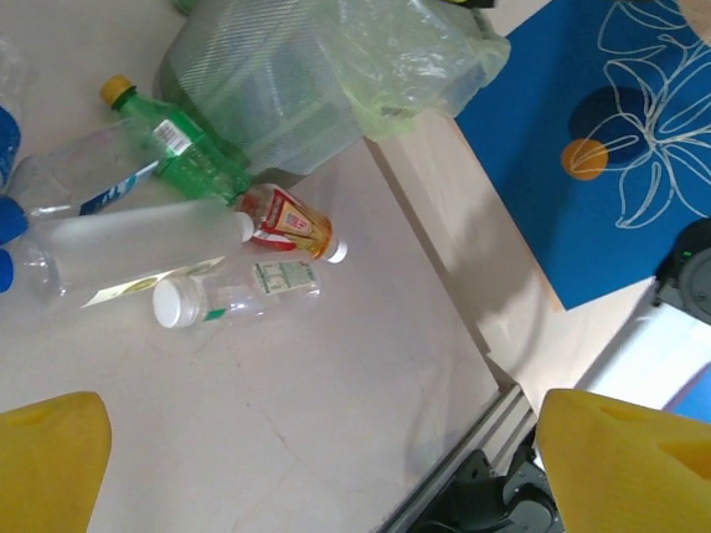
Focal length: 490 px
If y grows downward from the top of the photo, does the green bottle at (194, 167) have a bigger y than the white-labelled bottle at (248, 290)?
No.
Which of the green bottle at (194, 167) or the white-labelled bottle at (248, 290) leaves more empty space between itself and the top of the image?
The white-labelled bottle.
